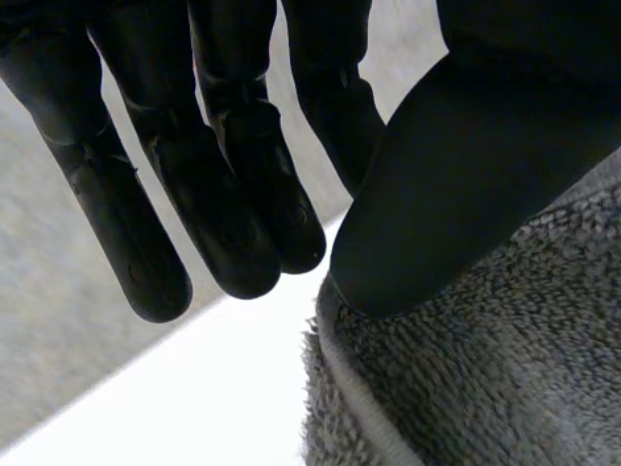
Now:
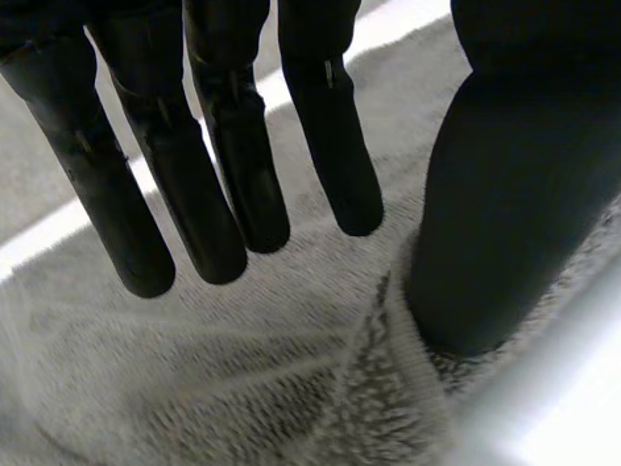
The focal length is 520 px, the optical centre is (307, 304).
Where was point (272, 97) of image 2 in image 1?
hidden
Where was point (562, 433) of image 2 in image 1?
out of view
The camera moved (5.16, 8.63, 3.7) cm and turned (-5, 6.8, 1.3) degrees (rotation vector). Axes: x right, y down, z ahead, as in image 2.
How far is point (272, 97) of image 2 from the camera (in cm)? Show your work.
Match in image 1: hidden, so can't triangulate
Depth ≈ 60.0 cm
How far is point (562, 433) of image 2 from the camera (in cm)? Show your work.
Match in image 1: out of view, so can't triangulate
Depth ≈ 16.7 cm
